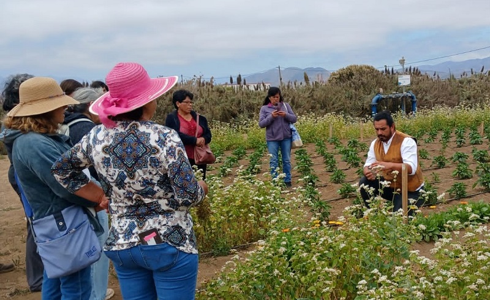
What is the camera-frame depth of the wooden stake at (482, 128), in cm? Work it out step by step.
Edges: (482, 121), (482, 135)
True span parallel to the image plane: about 38.7 cm
Span in pixels = 135 - 121 = 14 px
Focal length: about 510 px
Depth = focal length * true span / span in pixels = 510 * 38.7 / 14 = 1409.8 cm
